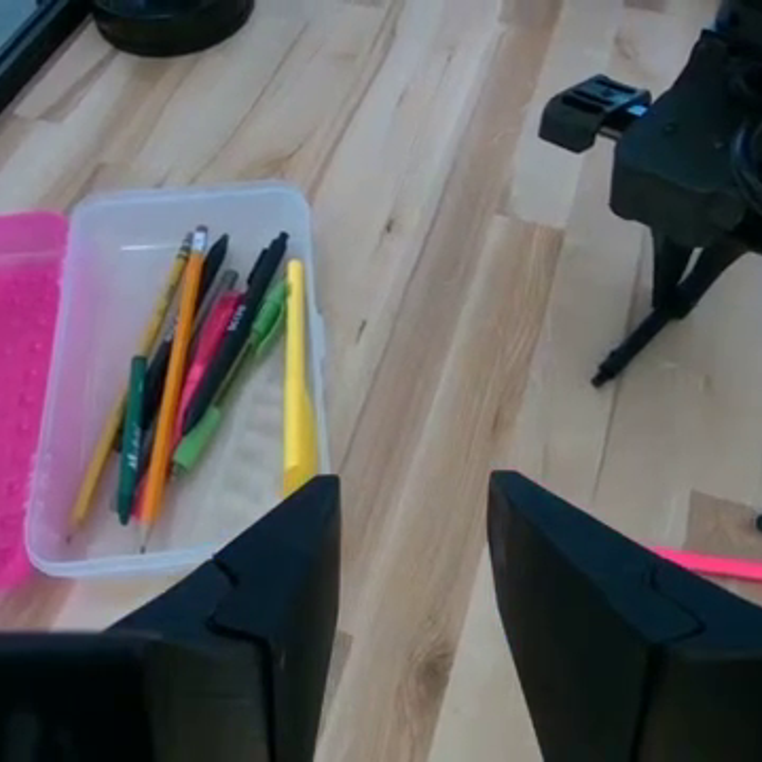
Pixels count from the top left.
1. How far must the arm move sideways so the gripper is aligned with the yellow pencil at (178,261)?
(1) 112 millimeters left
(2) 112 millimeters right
1
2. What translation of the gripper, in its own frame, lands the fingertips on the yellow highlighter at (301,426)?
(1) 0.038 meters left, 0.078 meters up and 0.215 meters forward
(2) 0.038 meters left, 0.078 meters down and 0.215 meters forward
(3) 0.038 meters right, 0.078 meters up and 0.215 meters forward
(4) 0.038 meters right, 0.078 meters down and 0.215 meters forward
2
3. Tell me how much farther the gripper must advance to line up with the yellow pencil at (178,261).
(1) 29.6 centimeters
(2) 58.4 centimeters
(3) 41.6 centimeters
1
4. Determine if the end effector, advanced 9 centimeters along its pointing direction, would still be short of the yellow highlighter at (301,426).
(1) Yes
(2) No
1
